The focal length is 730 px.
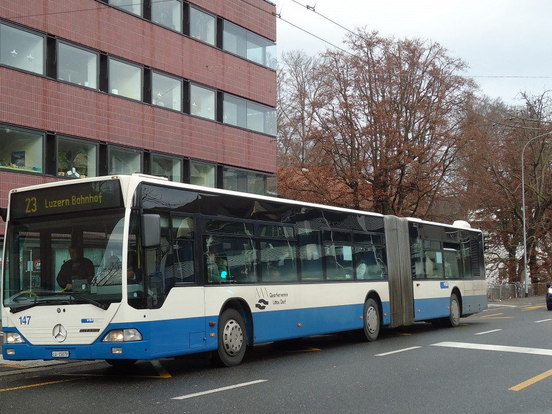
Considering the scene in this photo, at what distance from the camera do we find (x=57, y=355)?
10007 millimetres

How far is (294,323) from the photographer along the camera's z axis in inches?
539

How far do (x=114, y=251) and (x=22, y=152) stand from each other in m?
15.6

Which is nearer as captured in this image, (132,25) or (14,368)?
(14,368)

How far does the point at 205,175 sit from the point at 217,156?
42.1 inches

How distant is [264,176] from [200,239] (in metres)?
23.5

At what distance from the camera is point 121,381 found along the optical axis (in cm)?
1044

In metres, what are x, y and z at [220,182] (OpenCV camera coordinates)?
(-2.43, -1.09, 32.17)

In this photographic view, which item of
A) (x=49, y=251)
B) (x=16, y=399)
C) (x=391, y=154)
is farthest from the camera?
(x=391, y=154)

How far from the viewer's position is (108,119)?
88.3 ft

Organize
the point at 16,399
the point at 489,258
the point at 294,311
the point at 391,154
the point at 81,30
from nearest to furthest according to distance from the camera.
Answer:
the point at 16,399
the point at 294,311
the point at 81,30
the point at 391,154
the point at 489,258

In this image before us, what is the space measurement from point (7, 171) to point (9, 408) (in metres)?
16.7

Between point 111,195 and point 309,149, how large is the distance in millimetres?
35493

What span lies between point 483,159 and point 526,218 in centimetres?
1031

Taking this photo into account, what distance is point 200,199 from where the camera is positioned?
459 inches

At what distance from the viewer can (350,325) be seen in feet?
51.6

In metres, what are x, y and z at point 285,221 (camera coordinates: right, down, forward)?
(0.17, 0.27, 13.91)

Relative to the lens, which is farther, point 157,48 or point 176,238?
point 157,48

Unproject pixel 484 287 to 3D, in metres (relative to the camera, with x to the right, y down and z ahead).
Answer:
(6.65, 2.58, 23.72)

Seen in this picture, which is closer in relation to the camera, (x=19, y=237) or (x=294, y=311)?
(x=19, y=237)

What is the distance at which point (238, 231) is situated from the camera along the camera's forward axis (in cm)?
1246

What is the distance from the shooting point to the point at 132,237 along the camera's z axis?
10.0 metres

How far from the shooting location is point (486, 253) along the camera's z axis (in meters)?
54.1
